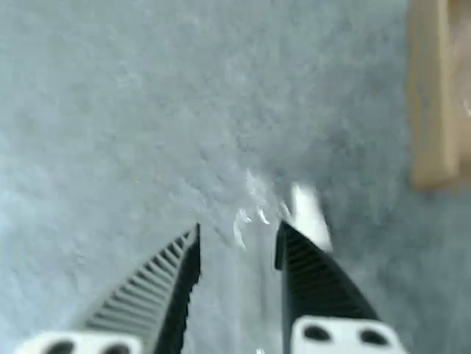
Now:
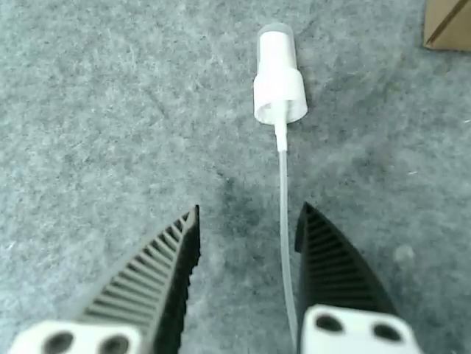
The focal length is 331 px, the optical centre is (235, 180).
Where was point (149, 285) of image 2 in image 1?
on the gripper
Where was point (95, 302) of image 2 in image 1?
on the gripper
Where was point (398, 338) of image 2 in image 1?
on the gripper
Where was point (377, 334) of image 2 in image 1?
on the gripper
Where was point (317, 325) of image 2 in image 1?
on the gripper
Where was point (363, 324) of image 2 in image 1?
on the gripper
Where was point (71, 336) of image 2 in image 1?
on the gripper
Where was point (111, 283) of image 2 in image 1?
on the gripper
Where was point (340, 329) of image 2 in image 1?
on the gripper
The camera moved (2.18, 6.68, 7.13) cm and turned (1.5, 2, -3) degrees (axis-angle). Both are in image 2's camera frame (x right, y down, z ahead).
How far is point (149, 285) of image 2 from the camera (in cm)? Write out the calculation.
In image 1: it moves with the camera, so can't triangulate
Depth by eye ≈ 9.3 cm
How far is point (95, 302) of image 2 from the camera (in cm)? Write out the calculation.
In image 1: it moves with the camera, so can't triangulate
Depth by eye ≈ 8.8 cm
